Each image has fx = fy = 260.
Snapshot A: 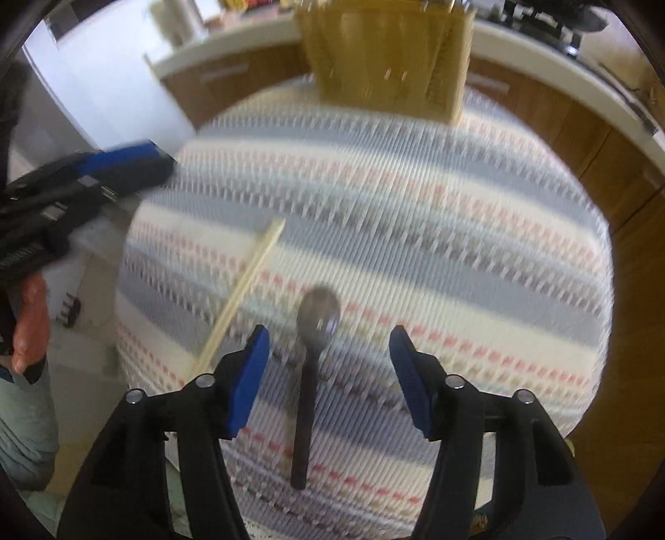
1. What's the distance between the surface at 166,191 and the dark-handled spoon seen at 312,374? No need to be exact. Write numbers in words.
thirty-one centimetres
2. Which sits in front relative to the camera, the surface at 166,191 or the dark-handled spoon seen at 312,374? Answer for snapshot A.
the dark-handled spoon seen at 312,374
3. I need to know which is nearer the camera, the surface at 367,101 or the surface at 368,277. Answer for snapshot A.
the surface at 368,277
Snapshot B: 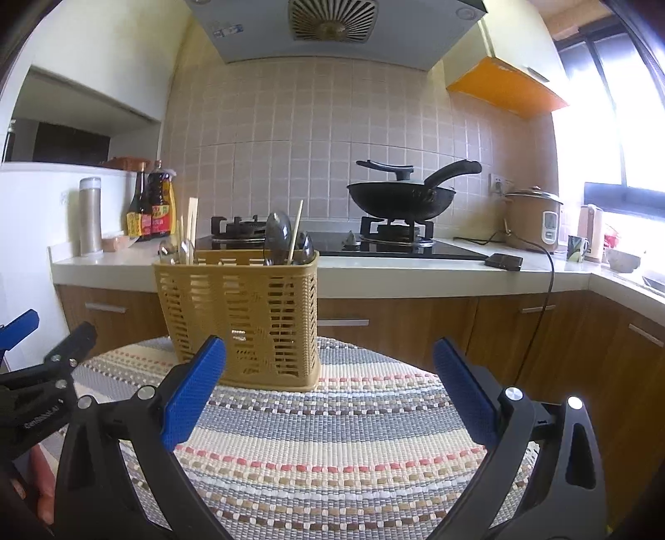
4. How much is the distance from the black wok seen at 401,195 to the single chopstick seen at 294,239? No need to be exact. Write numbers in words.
thirty-nine centimetres
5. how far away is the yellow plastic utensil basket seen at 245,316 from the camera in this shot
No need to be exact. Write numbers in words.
twenty-four centimetres
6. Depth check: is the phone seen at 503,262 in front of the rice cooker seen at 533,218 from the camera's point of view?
yes
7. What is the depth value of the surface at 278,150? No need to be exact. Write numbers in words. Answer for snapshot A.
twenty-seven centimetres
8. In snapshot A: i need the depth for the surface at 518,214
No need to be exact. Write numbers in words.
nineteen centimetres
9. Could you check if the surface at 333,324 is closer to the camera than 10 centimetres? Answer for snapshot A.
no
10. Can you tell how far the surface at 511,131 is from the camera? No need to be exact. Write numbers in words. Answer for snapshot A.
twenty-two centimetres
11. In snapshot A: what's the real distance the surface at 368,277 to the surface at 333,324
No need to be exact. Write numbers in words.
five centimetres
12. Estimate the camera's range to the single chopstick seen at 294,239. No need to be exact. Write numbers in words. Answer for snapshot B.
twenty-seven centimetres
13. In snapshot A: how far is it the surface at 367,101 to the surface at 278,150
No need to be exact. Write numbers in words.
twelve centimetres
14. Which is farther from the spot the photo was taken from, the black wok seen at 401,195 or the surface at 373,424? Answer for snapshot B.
the black wok seen at 401,195
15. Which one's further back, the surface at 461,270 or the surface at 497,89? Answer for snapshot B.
the surface at 497,89
